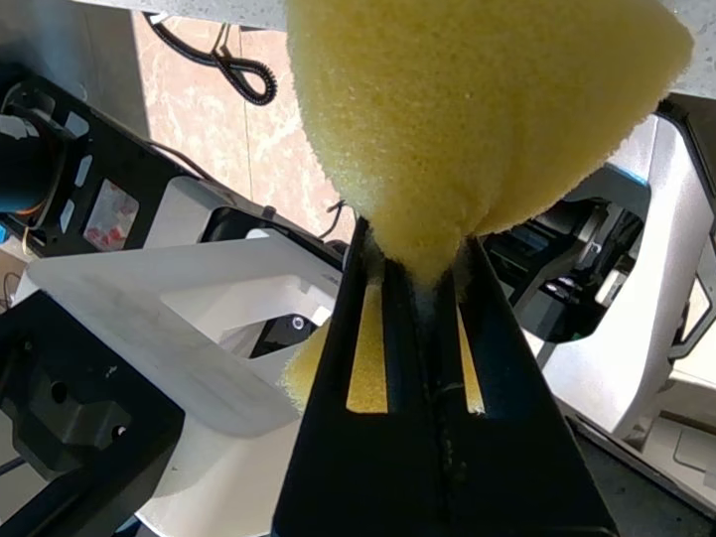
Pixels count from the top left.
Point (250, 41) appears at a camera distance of 1514 mm.
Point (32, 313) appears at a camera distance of 263 mm.
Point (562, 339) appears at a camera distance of 1098 mm.
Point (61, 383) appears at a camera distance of 248 mm.
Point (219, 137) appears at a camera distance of 1712 mm.
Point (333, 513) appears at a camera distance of 72 mm.
